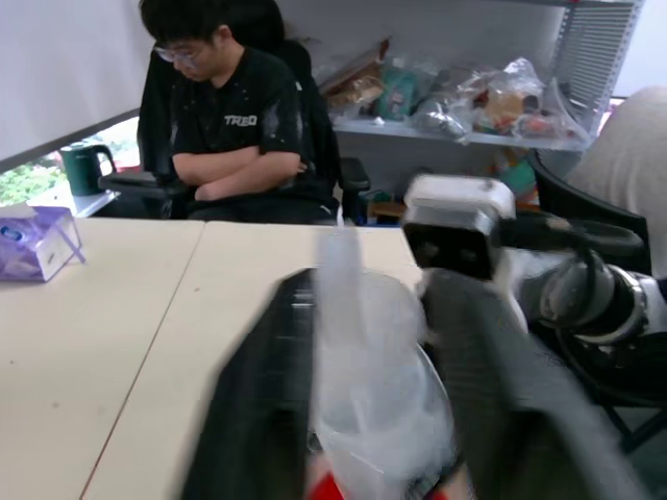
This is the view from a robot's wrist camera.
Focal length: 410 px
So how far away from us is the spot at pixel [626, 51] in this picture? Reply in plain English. In camera coordinates, the spot at pixel [626, 51] has a depth of 1352 mm.
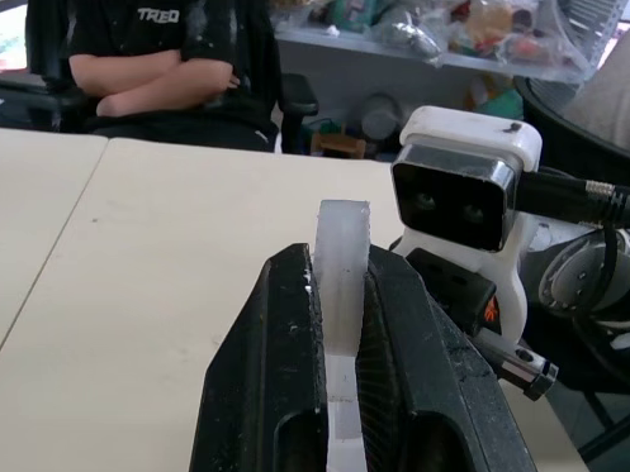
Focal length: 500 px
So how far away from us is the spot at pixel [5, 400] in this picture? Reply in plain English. In camera coordinates, the spot at pixel [5, 400] has a depth of 281 mm.
